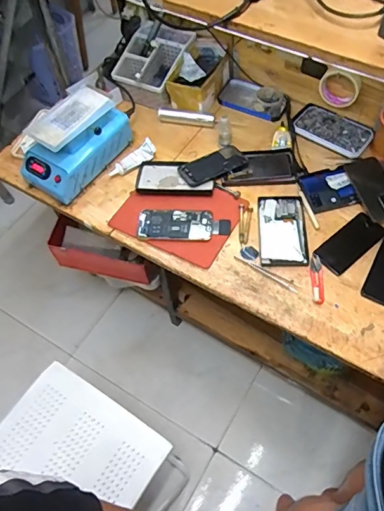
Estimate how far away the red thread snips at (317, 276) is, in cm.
86.8
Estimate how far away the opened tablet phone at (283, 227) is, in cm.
93.0
